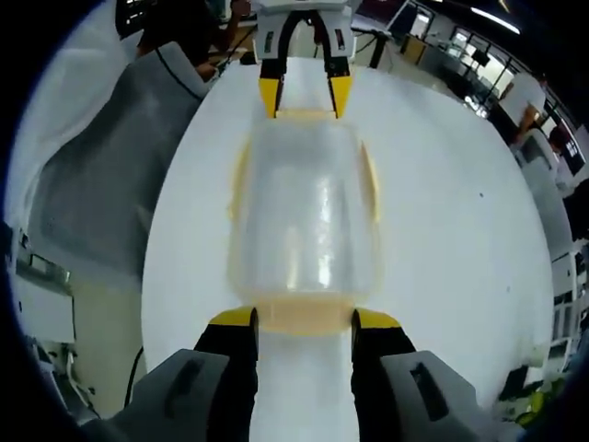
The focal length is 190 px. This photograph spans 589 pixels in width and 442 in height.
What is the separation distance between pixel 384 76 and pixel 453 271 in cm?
57.8

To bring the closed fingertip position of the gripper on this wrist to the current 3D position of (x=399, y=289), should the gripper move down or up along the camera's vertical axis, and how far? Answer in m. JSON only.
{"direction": "down", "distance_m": 0.021}

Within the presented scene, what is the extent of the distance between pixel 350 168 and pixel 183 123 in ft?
1.110

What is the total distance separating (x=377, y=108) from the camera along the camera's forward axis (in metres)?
0.340

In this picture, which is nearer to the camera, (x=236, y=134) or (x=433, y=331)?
(x=433, y=331)

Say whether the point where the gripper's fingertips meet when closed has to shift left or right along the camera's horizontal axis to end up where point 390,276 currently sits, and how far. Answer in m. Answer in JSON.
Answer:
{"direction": "right", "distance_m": 0.091}

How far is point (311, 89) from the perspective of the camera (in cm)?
34.5

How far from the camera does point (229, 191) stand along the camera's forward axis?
0.230 m

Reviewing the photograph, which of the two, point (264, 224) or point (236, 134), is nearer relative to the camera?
point (264, 224)

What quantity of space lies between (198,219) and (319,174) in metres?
0.156

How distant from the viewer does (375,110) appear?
33.4 centimetres

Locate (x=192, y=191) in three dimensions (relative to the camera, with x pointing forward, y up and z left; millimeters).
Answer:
(227, 44, 146)

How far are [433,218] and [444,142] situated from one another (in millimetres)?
240

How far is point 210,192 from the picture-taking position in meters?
0.228

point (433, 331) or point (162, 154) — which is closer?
point (433, 331)

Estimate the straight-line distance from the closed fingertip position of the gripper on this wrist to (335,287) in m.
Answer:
0.058

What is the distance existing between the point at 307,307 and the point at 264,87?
201mm

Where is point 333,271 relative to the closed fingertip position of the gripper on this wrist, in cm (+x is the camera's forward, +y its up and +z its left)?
(5.7, 0.9, -1.9)

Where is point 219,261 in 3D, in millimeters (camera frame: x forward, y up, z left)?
(196, -40, 90)

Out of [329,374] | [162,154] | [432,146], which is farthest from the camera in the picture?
[432,146]

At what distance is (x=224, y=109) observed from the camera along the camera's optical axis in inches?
11.88

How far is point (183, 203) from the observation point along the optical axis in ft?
0.721

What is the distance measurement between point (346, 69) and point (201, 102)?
353 millimetres

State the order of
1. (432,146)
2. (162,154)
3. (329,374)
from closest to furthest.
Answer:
1. (329,374)
2. (162,154)
3. (432,146)

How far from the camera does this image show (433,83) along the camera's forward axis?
217.2 cm

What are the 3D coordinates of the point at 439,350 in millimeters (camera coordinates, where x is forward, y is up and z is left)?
(166, -165, -179)

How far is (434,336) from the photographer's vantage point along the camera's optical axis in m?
0.174
